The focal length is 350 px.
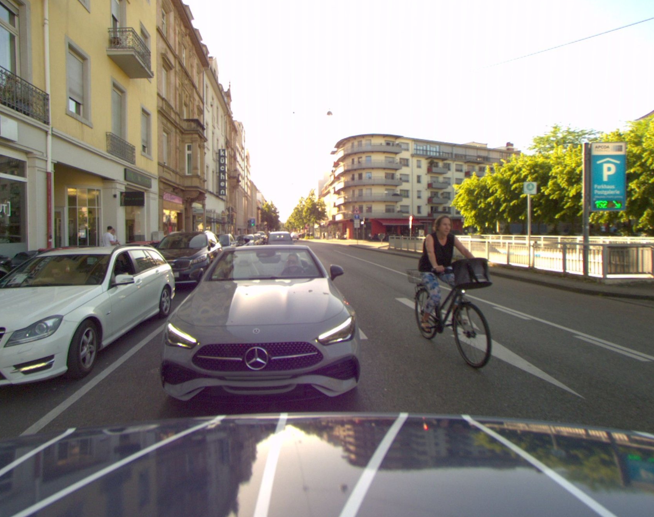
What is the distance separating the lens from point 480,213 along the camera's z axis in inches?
1331

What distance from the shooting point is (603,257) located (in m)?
10.5

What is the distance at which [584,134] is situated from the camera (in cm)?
4341

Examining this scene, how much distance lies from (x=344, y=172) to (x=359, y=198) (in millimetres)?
7410

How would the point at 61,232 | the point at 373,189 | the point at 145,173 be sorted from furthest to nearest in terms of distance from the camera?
the point at 373,189 > the point at 145,173 > the point at 61,232

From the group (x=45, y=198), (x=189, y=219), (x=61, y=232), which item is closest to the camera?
(x=45, y=198)

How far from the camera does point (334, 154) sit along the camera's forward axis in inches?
2940

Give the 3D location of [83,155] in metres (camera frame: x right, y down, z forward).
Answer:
(-8.25, -3.46, 10.85)

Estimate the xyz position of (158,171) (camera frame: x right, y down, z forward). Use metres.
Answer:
(-9.16, -4.68, 17.81)

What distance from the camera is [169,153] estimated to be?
1995 centimetres

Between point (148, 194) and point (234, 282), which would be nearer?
point (234, 282)

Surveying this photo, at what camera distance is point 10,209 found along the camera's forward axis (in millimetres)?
8314

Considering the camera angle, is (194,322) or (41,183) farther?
(41,183)

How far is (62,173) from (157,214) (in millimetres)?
6008

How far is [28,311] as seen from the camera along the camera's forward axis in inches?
143

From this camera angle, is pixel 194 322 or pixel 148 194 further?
pixel 148 194

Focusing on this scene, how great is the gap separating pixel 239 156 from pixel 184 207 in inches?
1343

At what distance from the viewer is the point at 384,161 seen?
6206 cm

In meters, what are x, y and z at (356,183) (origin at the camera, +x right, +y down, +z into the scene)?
(4.59, -12.96, 61.28)

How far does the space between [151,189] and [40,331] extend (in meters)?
15.4

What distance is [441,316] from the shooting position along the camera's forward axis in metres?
4.72

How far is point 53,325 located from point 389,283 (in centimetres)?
939

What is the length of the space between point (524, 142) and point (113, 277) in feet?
173
